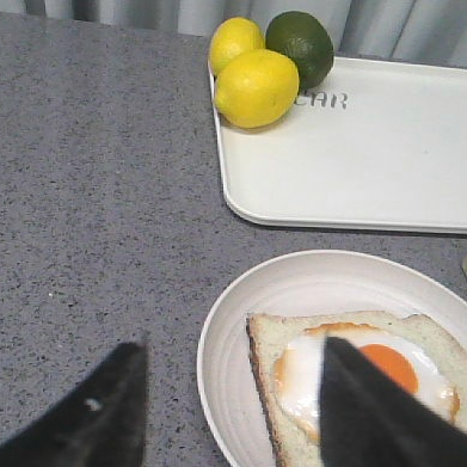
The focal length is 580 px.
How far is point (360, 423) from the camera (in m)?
0.10
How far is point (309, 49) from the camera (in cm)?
55.3
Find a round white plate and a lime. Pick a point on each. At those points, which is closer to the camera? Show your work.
Round white plate: at (311, 282), depth ≈ 40.5 cm
Lime: at (295, 34), depth ≈ 55.5 cm
Compare the depths: 40.5 < 55.5
Closer to the camera: round white plate
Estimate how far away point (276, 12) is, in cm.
66.8
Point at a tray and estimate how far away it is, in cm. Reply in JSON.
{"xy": [404, 147], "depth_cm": 56.0}
